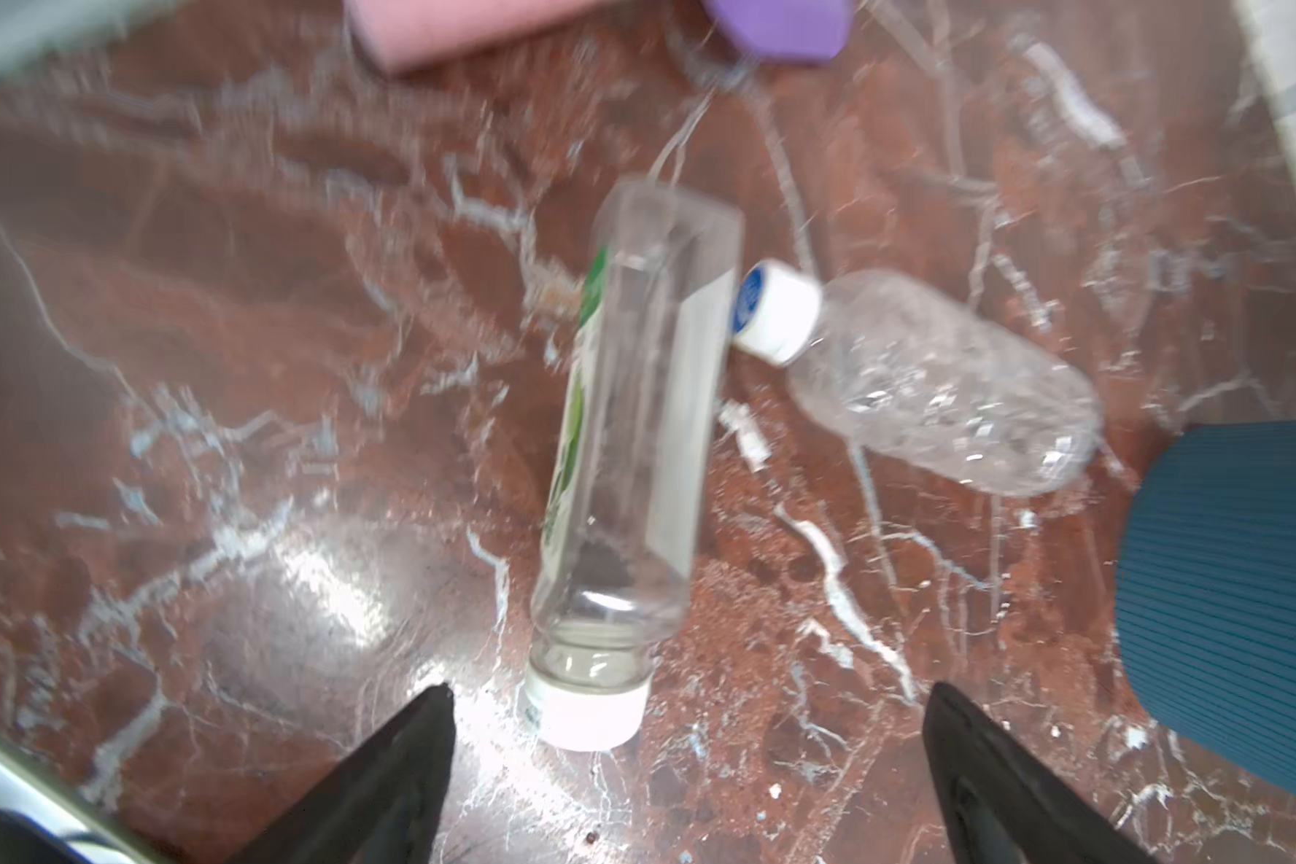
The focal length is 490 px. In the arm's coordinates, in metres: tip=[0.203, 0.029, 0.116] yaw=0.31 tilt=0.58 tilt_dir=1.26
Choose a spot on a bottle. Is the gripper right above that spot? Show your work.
Bottle: at (619, 536)
Spot straight below the gripper: (628, 623)
Offset right in the image ≈ -0.004 m
Offset up in the image ≈ 0.024 m
Image right, in the arm's axes = (cos(yaw), sin(yaw)) = (cos(0.31), sin(0.31)) = (0.952, 0.305)
Image up, in the arm's axes = (-sin(yaw), cos(yaw)) = (-0.305, 0.952)
Move = offset right × image right + offset up × image up = -0.004 × (0.952, 0.305) + 0.024 × (-0.305, 0.952) = (-0.011, 0.022) m
Goal = tip + move = (0.203, 0.029) + (-0.011, 0.022) = (0.192, 0.051) m
Distance to move = √((-0.011)² + 0.022²) = 0.025 m
Lined up (within 0.02 m)? 0.025 ≥ 0.02, so no
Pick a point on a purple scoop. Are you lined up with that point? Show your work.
Purple scoop: at (774, 28)
Spot straight below the gripper: (628, 623)
Offset right in the image ≈ 0.071 m
Offset up in the image ≈ 0.204 m
Image right, in the arm's axes = (cos(yaw), sin(yaw)) = (cos(0.31), sin(0.31)) = (0.952, 0.305)
Image up, in the arm's axes = (-sin(yaw), cos(yaw)) = (-0.305, 0.952)
Move = offset right × image right + offset up × image up = 0.071 × (0.952, 0.305) + 0.204 × (-0.305, 0.952) = (0.005, 0.216) m
Goal = tip + move = (0.203, 0.029) + (0.005, 0.216) = (0.208, 0.245) m
Distance to move = √(0.005² + 0.216²) = 0.216 m
Lined up (within 0.02 m)? 0.216 ≥ 0.02, so no
